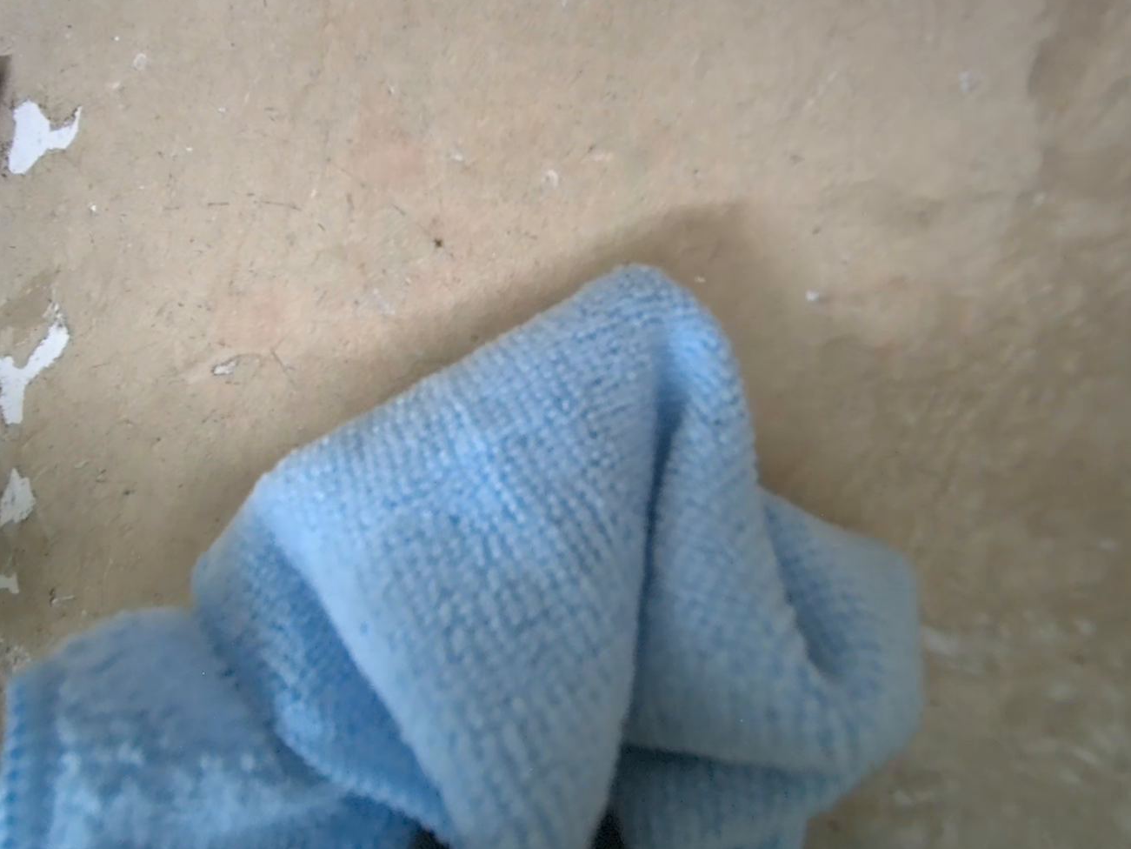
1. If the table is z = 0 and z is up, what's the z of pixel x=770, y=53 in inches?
It's 0.0 inches up.
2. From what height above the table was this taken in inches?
The camera is at 4.3 inches.
